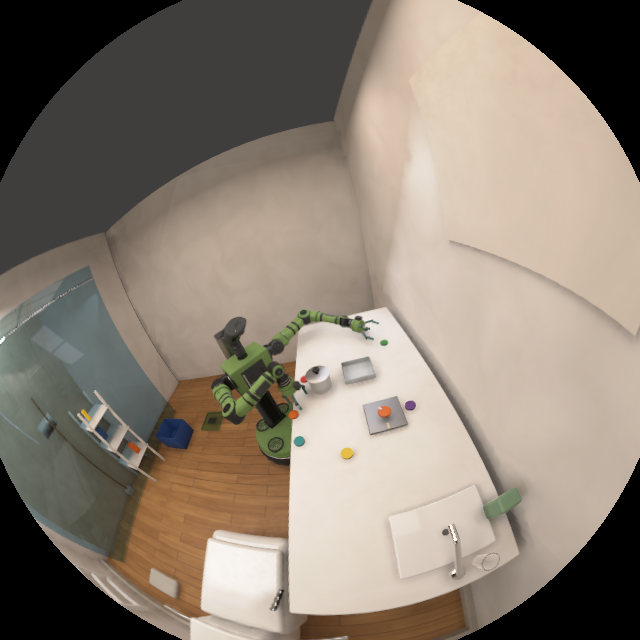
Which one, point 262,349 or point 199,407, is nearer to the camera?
point 262,349

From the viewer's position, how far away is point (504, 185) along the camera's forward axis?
0.270 metres

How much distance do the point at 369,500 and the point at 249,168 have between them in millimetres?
2485

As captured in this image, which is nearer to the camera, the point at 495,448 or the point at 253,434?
the point at 495,448

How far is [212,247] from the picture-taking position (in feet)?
6.362

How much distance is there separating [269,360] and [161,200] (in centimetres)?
219.4

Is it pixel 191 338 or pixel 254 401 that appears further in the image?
pixel 191 338

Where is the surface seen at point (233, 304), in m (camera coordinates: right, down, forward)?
(-0.993, -0.178, 2.266)

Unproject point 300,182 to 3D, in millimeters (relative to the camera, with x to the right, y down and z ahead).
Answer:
(-186, -1311, 1699)

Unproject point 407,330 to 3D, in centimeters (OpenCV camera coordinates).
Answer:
(59.5, 7.1, 134.2)

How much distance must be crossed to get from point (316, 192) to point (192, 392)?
299.4cm

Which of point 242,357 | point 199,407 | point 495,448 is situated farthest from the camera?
point 199,407

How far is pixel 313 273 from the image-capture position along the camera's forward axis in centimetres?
215.0

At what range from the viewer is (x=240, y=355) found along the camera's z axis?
1.117 metres

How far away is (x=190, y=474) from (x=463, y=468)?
7.288ft

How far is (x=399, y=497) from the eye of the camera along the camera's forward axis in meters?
0.477

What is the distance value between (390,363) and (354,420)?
38.4cm

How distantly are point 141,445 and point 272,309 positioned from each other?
220.8 cm

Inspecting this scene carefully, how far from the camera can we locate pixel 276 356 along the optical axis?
2.637m

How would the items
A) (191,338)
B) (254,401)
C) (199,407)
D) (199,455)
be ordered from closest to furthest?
(254,401) < (199,455) < (199,407) < (191,338)

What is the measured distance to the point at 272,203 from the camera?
70.19 inches

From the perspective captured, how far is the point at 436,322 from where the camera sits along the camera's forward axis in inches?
34.71

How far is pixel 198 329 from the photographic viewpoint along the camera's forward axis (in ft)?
7.865
